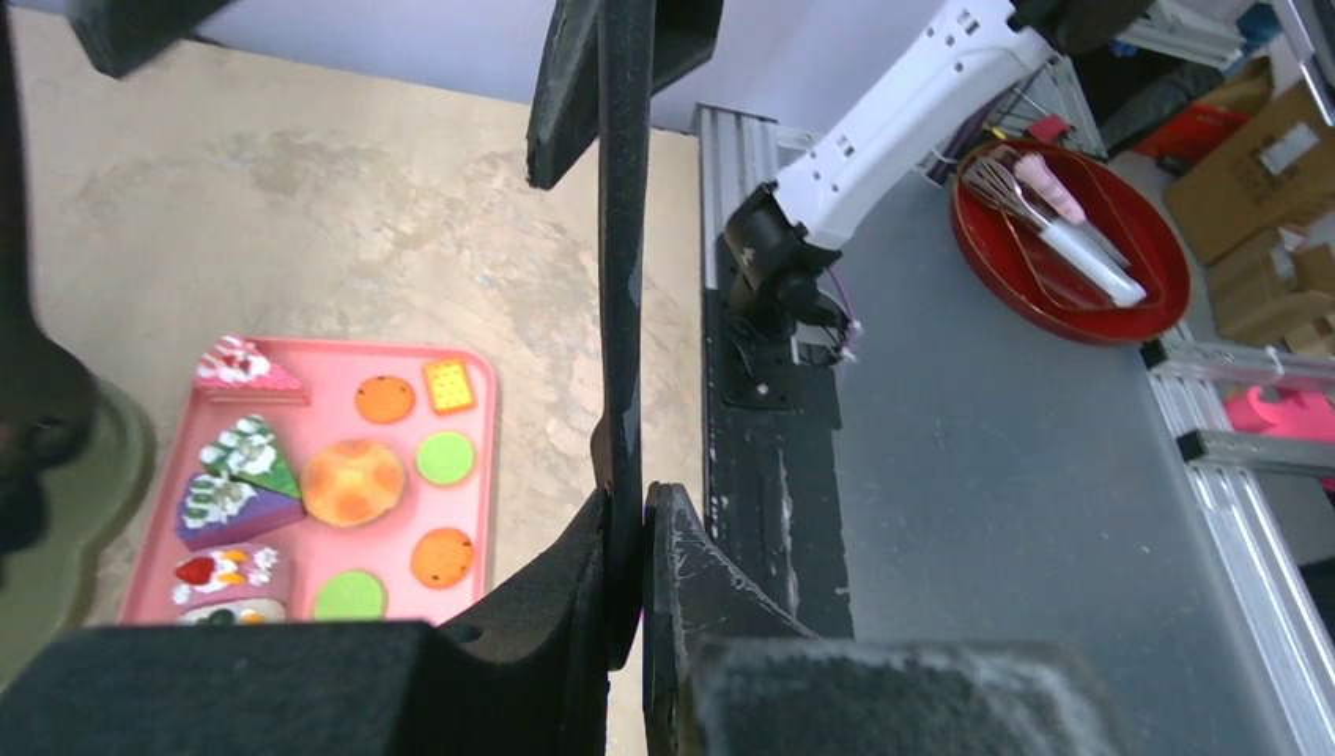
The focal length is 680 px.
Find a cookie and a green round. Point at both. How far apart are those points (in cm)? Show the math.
Cookie: pixel (443, 552), depth ≈ 48.4 cm
Green round: pixel (447, 455), depth ≈ 52.0 cm
Difference across the image ≈ 6.6 cm
Depth difference = 52.0 − 48.4 = 3.6 cm
Distance = √(difference across the image² + depth difference²) = √(6.6² + 3.6²) = 7.5 cm
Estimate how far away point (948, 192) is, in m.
0.820
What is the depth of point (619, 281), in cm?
8.8
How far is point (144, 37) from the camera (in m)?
0.136
